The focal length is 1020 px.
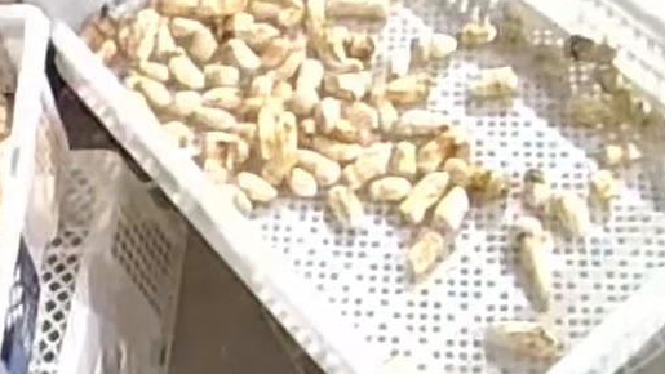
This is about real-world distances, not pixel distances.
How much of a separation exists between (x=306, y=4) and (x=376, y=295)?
12.74 inches

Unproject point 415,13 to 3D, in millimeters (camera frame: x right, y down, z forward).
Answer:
(84, -176, 1025)

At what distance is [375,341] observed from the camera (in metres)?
0.833

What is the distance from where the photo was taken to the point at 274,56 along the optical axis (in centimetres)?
99.2

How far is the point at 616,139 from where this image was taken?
0.916m

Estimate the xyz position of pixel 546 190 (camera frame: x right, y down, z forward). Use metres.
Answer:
(0.188, 0.002, 0.897)

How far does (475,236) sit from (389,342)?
0.124 meters

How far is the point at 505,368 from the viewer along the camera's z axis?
0.809m

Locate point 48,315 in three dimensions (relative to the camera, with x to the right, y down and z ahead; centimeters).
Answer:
(-23.9, 10.7, 87.8)

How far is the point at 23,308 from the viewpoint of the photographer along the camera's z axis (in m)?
0.826

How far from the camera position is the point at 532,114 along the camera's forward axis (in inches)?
37.37

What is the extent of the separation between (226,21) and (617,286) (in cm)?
44.9

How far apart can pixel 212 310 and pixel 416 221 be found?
0.291m

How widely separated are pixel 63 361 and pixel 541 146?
45.5cm

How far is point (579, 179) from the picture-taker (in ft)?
2.956

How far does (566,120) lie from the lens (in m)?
0.939

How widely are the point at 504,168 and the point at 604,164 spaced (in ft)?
0.293

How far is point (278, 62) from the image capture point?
986 mm
